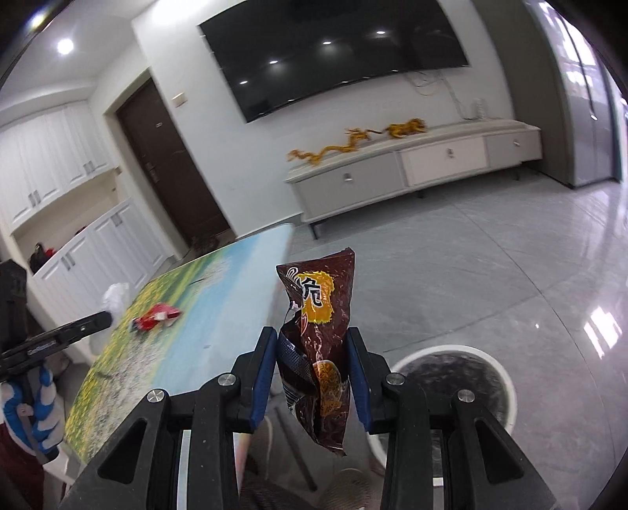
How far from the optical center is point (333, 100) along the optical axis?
1199 millimetres

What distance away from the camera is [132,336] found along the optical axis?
1.444 feet

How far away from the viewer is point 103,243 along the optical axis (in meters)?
1.58

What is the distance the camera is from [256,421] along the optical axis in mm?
65

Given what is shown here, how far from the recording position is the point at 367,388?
7.3 centimetres

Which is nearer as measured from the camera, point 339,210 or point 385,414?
point 385,414

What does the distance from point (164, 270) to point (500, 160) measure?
123.83 inches

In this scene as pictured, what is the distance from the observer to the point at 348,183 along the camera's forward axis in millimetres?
1244

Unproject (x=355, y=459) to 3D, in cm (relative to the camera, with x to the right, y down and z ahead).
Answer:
(11.4, 47.1, 47.2)

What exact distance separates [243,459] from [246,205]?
1688 millimetres

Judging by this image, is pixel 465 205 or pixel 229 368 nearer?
pixel 229 368

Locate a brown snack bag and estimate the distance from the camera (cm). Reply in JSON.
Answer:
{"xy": [322, 337], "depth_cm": 10.0}

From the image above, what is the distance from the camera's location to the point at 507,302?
0.61 meters

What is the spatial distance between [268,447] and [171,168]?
8.405 feet

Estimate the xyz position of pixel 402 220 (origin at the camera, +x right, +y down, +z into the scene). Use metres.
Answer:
(0.515, -0.297, 1.256)

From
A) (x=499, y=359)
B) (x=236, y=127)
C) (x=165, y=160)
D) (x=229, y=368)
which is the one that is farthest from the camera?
(x=165, y=160)

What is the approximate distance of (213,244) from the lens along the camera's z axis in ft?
6.91

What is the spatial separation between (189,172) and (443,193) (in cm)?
227.9
